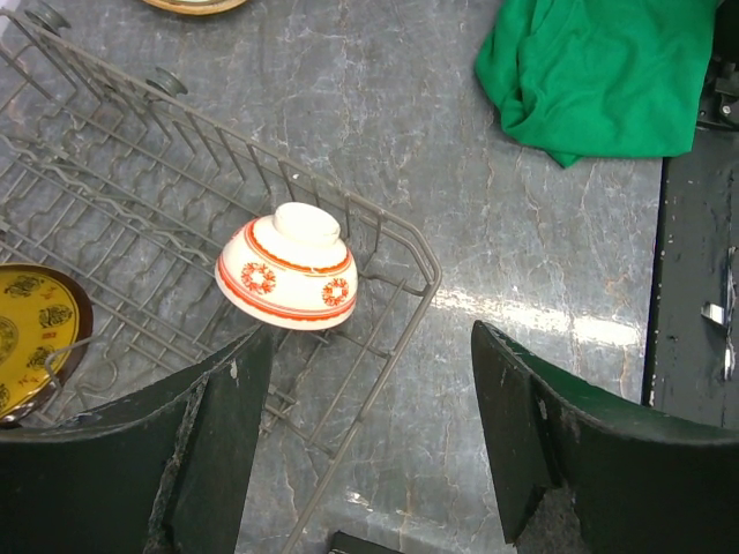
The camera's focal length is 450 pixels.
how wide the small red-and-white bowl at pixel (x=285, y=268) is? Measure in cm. Maybe 9.1 cm.
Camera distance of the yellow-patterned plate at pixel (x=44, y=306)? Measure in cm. It's 35.4 cm away.
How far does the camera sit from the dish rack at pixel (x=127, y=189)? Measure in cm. The depth is 43.5 cm.
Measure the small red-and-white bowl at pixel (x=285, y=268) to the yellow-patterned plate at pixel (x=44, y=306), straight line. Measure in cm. Around 20.6 cm, point to point.
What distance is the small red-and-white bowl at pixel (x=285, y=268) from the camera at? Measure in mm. Close to 312 mm.
